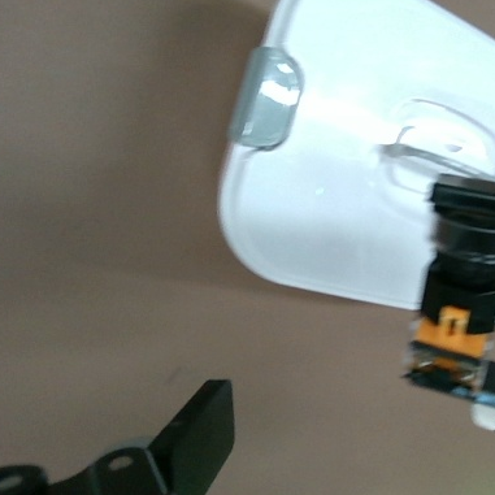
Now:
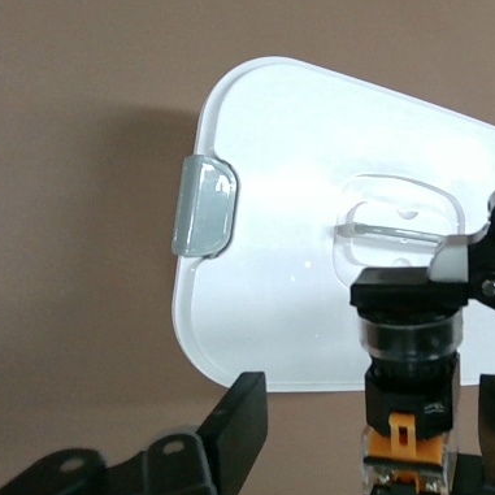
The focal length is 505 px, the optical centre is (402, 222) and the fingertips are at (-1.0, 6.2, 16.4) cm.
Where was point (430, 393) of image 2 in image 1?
[484, 294]
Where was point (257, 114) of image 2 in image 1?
[331, 18]
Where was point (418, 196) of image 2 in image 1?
[465, 132]
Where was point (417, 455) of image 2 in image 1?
[461, 347]
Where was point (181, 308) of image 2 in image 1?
[230, 192]
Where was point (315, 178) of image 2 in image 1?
[373, 93]
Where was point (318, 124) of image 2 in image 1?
[387, 40]
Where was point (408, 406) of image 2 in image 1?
[462, 301]
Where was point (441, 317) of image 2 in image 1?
out of view
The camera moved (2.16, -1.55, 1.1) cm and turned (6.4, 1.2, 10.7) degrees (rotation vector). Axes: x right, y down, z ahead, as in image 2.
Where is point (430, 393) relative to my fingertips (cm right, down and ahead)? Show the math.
Same point in image 1: (484, 294)
Lens distortion: small
With the camera's turn undone = (484, 294) rotated by (-6.4, -1.2, -10.7) degrees = (492, 336)
Parallax in x = 492 - 430 = 62 px
Pixels from centre = 492 - 402 = 90 px
Depth = (focal length · move right - pixels from centre · move ahead) / parallax = (505 · 2.16 - 90 · 1.1) / 62 = (1090.8 - 99) / 62 = 991.8 / 62 = 16.0 cm
Right of the camera = (x - centre x) · depth / focal length = (430 - 402) · 16.0 / 505 = 0.9 cm
Down from the camera = (y - centre y) · depth / focal length = (393 - 222) · 16.0 / 505 = 5.4 cm
From the fingertips = (right, down, depth) - fingertips = (0.9, 5.4, 16.0) - (-1.0, 6.2, 16.4) = (1.9, -0.8, -0.4) cm
Would closing now pinch that exact spot? yes
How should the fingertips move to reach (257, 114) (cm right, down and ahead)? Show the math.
Same point in image 1: (331, 18)
Lens distortion: small
With the camera's turn undone = (331, 18) rotated by (-6.4, -1.2, -10.7) degrees = (293, 97)
Parallax in x = 293 - 257 = 36 px
Pixels from centre = 293 - 402 = -109 px
Depth = (focal length · move right - pixels from centre · move ahead) / parallax = (505 · 2.16 - (-109) · 1.1) / 36 = (1090.8 - (-119.9)) / 36 = 1210.7 / 36 = 33.6 cm
Right of the camera = (x - centre x) · depth / focal length = (257 - 402) · 33.6 / 505 = -9.6 cm
Down from the camera = (y - centre y) · depth / focal length = (114 - 222) · 33.6 / 505 = -7.2 cm
From the fingertips = (right, down, depth) - fingertips = (-9.6, -7.2, 33.6) - (-1.0, 6.2, 16.4) = (-8.6, -13.4, 17.2) cm
Would closing now pinch that exact spot? no
